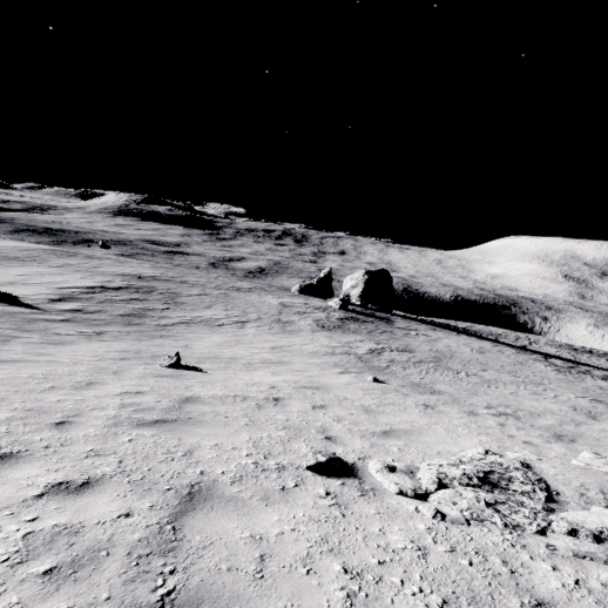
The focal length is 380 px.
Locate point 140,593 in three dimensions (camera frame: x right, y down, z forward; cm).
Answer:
(-103, 181, 235)

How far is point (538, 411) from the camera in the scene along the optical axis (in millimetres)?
11555

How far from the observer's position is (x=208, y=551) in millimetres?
2899

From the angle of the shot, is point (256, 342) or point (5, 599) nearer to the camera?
point (5, 599)

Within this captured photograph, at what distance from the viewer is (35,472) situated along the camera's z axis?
3676 millimetres

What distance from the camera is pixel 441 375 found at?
1722 centimetres

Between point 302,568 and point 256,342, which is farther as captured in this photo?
point 256,342

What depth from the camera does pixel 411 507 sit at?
423cm

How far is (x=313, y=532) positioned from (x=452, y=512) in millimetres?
1642

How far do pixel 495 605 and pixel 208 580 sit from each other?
2005 millimetres

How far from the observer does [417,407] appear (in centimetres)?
1002

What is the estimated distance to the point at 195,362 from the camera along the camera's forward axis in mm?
13282

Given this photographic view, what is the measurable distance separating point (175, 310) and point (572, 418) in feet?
73.5

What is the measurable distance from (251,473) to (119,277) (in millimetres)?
36813

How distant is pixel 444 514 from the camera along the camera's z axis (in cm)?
410

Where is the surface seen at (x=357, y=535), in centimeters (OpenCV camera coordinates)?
(46, 208, 350)

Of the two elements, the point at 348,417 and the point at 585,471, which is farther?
the point at 348,417

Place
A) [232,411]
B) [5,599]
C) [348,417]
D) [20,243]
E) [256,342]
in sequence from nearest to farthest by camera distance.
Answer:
1. [5,599]
2. [232,411]
3. [348,417]
4. [256,342]
5. [20,243]

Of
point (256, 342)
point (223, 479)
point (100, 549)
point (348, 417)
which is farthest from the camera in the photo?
point (256, 342)

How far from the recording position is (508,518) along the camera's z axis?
4.04 metres

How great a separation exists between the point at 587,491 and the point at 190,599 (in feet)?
15.2

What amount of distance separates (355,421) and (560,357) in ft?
163

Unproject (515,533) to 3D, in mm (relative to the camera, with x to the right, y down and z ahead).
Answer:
(2013, 2201, 3861)
